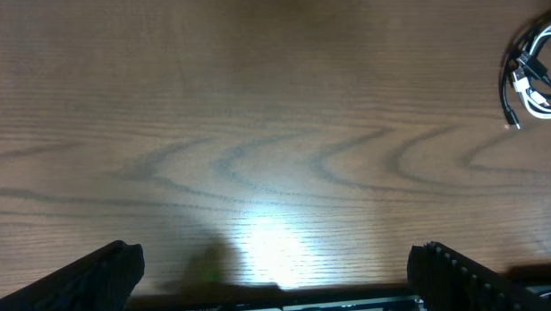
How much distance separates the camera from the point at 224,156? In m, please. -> 0.343 m
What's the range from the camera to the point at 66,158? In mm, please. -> 332 mm
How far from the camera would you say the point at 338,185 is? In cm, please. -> 35.5 cm
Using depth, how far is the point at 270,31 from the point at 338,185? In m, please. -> 0.197 m
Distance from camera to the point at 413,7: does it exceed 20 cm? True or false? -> true
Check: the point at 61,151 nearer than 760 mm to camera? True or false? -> true
